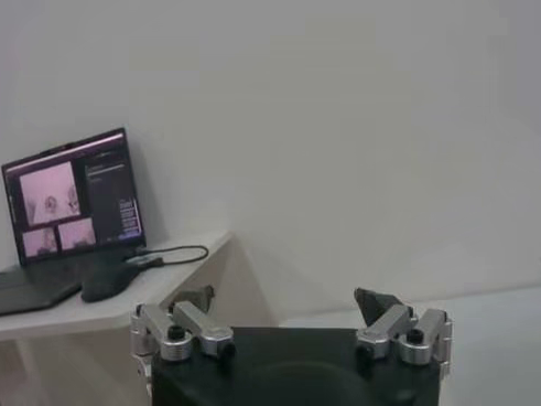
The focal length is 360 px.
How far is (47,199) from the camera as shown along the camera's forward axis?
83.0cm

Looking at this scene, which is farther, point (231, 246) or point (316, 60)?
point (231, 246)

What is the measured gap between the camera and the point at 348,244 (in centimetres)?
69.4

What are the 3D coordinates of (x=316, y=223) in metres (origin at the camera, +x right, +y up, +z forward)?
(0.090, -0.040, 0.705)

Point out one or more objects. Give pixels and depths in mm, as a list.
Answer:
- laptop [72,209]: 811 mm
- dark mouse [109,285]: 511 mm

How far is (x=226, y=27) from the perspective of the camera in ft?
2.276

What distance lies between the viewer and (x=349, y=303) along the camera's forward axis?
0.709 meters

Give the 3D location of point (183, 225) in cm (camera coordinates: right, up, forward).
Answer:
(-18.8, -4.9, 78.5)

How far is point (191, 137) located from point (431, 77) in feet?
1.525

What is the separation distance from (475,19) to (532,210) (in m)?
0.330

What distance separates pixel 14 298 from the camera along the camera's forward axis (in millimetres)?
590

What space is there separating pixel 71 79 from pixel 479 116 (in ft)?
2.725

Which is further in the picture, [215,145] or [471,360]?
[215,145]

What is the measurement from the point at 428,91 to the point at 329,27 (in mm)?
206

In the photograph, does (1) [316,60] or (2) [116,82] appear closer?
(1) [316,60]

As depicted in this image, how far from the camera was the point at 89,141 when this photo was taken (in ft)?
2.575

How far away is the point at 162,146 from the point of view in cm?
76.9

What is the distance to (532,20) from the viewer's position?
0.566 meters
